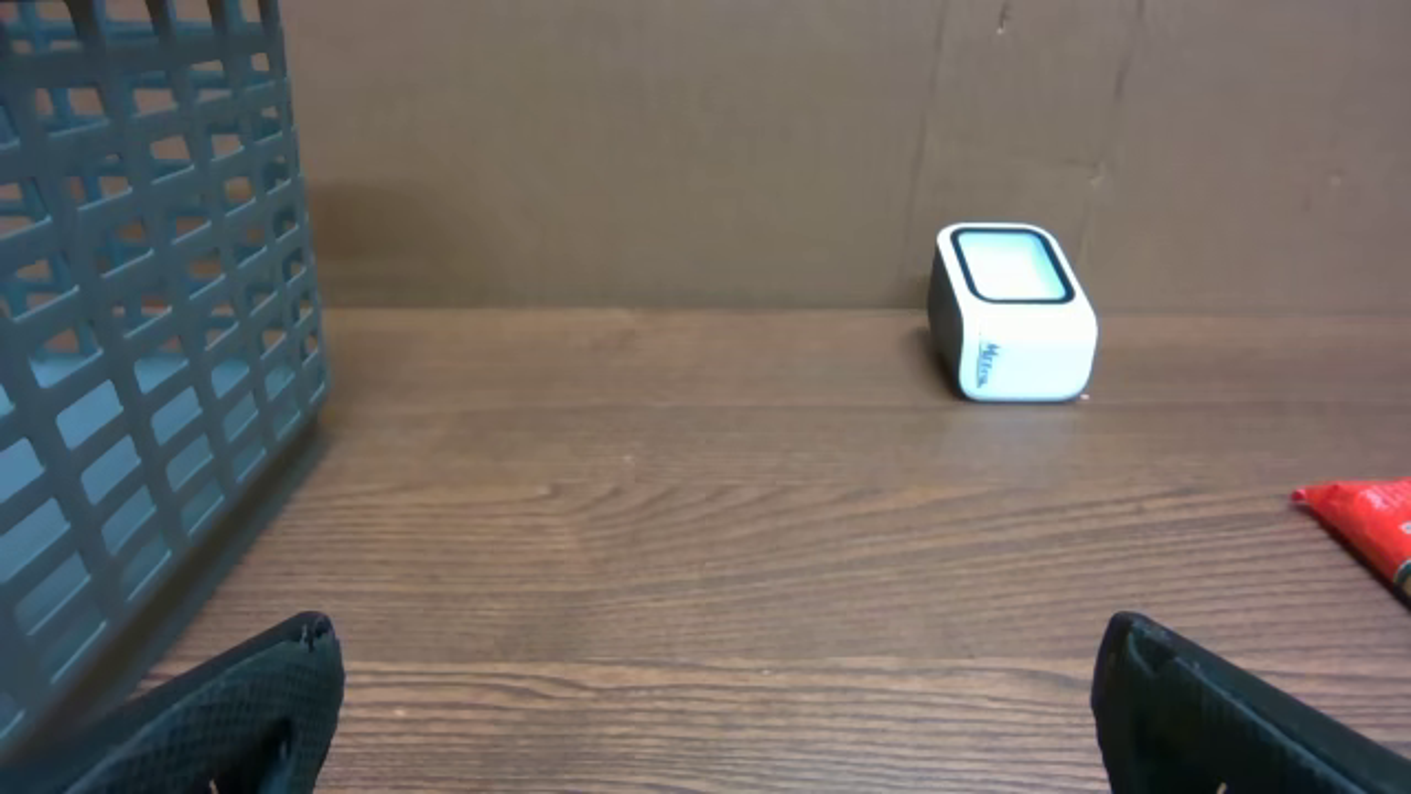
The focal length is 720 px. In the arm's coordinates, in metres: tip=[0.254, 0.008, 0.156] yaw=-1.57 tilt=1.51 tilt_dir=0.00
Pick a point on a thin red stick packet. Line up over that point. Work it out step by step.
Thin red stick packet: at (1363, 508)
Where the gripper would land: below the image
Error right in the image ≈ 0.330 m
Error up in the image ≈ 0.214 m
Image right, in the arm's axes = (cos(yaw), sin(yaw)) = (cos(-1.57), sin(-1.57)) = (0.001, -1.000)
Image up, in the arm's axes = (-sin(yaw), cos(yaw)) = (1.000, 0.001)
Move = error right × image right + error up × image up = 0.330 × (0.001, -1.000) + 0.214 × (1.000, 0.001) = (0.214, -0.330) m
Target = tip + move = (0.254, 0.008) + (0.214, -0.330) = (0.468, -0.322) m
Distance to move = √(0.214² + (-0.330)²) = 0.393 m
Lined up already (within 0.02 m)? 0.393 ≥ 0.02, so no
